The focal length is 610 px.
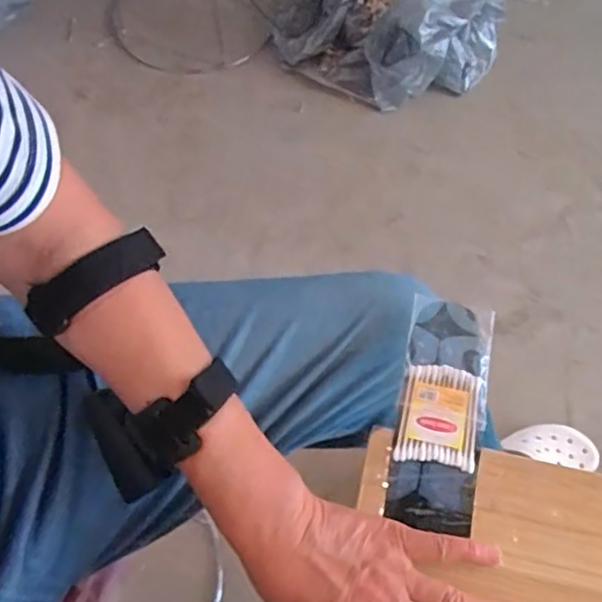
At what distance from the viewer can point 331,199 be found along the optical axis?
1.15 meters

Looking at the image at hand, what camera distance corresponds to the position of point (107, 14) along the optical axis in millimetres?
1350

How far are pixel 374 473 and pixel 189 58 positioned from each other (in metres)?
1.15

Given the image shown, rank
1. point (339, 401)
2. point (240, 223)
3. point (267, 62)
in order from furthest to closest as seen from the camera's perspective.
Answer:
1. point (267, 62)
2. point (240, 223)
3. point (339, 401)

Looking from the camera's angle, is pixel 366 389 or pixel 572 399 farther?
pixel 572 399

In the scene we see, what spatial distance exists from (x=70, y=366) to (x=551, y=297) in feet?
2.87

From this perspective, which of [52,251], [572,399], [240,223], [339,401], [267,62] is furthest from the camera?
[267,62]

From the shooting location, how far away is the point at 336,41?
1.30 metres

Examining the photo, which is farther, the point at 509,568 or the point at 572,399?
the point at 572,399

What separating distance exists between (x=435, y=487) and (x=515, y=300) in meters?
0.71

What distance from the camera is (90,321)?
33.3cm

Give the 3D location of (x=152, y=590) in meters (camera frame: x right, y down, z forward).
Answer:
(-0.205, 0.406, 0.853)

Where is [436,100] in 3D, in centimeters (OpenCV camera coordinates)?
(28.5, -41.8, 126.9)

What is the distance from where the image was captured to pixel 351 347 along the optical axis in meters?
0.47

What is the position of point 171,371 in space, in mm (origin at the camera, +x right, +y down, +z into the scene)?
(-71, 39, 341)

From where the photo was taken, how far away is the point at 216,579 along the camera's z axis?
0.87 meters

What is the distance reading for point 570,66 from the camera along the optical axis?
1.36 meters

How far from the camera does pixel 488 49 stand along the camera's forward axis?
1.27m

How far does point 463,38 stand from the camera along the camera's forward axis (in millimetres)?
1204

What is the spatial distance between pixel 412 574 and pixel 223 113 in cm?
109.7

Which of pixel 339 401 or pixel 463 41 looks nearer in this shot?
pixel 339 401

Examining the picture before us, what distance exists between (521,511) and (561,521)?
0.091 feet

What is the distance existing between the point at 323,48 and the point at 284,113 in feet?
0.51
